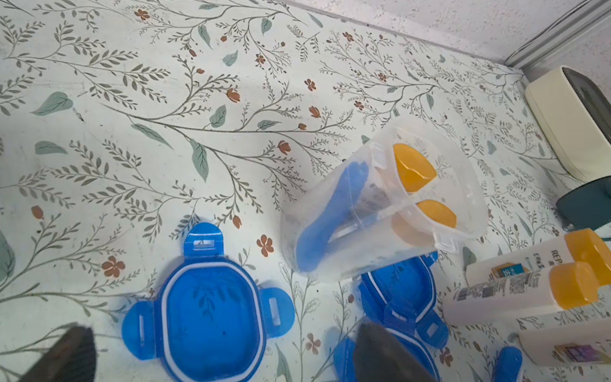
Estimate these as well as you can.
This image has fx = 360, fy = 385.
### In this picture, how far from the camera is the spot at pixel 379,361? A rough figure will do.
9 cm

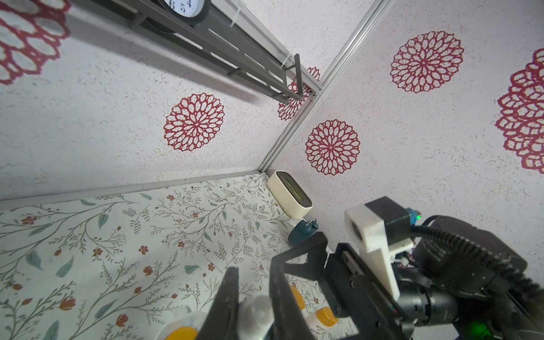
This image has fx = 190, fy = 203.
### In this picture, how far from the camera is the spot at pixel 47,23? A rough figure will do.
22 cm

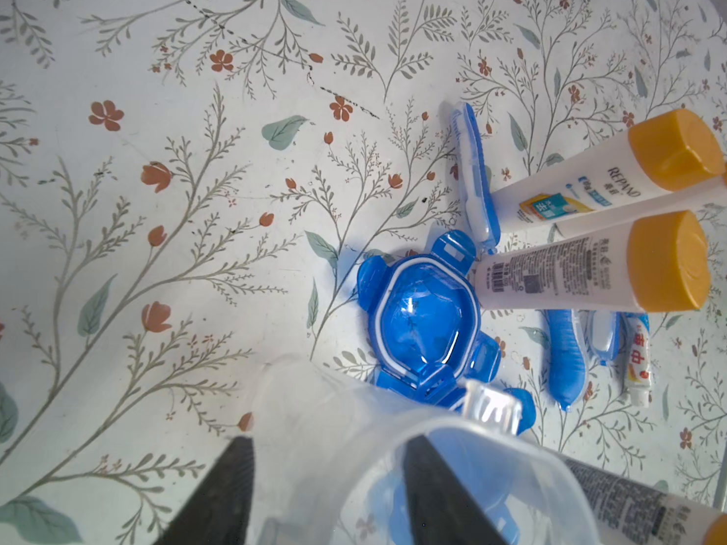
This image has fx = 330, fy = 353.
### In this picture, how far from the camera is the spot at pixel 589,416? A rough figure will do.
28 cm

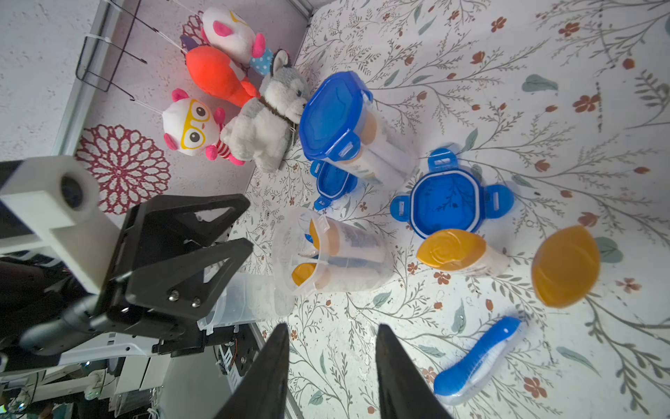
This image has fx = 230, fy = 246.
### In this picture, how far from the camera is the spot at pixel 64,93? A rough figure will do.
48 cm

